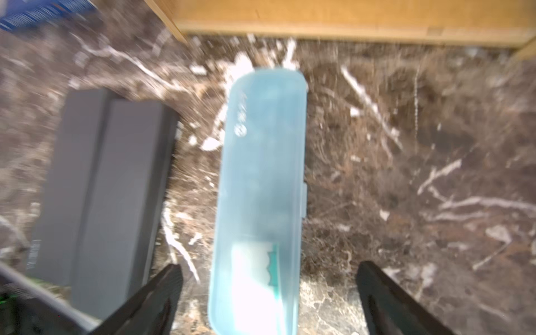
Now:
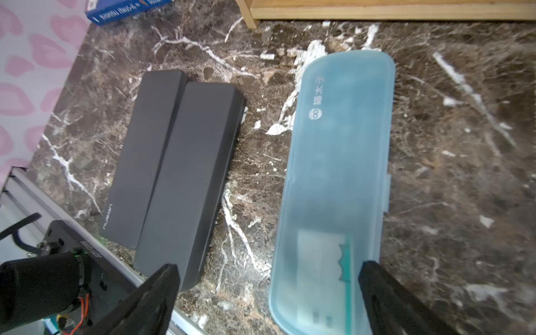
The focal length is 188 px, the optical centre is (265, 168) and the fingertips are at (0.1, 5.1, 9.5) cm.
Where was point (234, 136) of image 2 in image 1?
[169, 153]
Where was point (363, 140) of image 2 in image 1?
[283, 153]
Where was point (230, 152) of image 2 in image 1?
[165, 169]
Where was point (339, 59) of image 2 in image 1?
[260, 77]
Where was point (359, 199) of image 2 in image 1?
[282, 207]
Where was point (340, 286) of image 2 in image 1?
[269, 290]
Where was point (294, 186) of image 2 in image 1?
[226, 201]
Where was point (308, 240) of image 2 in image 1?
[241, 251]
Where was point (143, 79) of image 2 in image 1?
[63, 97]
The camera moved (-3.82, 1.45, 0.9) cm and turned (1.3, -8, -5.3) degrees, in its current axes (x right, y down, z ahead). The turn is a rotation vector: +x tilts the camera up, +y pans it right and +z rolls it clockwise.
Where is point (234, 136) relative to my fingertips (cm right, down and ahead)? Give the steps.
In image 1: (169, 153)
Lens distortion: small
With the camera's turn undone = (169, 153) rotated by (-1.3, 8, 5.3) degrees = (202, 151)
Shift in x = 202 - 234 = -32 px
Pixels from centre = 202 - 265 = -63 px
Depth = (focal length * move right - pixels from centre * move ahead) / shift = (188 * (-3.82) - (-63) * 0.9) / (-32) = (-718.16 - (-56.7)) / (-32) = -661.46 / (-32) = 20.7 cm
Right of the camera ~ -3.4 cm
Down from the camera ~ -3.2 cm
From the fingertips = (right, down, depth) - fingertips = (-3.4, -3.2, 20.7) - (0.1, 5.1, 9.5) = (-3.5, -8.3, 11.2) cm
If I closed now, would that point be between the fingertips? no
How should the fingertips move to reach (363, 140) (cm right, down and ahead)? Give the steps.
In image 1: (283, 153)
Lens distortion: small
With the camera's turn undone = (283, 153) rotated by (-1.3, 8, 5.3) degrees = (311, 160)
Shift in x = 311 - 363 = -52 px
Pixels from centre = 311 - 265 = 46 px
Depth = (focal length * move right - pixels from centre * move ahead) / shift = (188 * (-3.82) - 46 * 0.9) / (-52) = (-718.16 - 41.4) / (-52) = -759.56 / (-52) = 14.6 cm
Right of the camera ~ 7.6 cm
Down from the camera ~ -2.0 cm
From the fingertips = (right, down, depth) - fingertips = (7.6, -2.0, 14.6) - (0.1, 5.1, 9.5) = (7.5, -7.1, 5.1) cm
If I closed now, would that point be between the fingertips? no
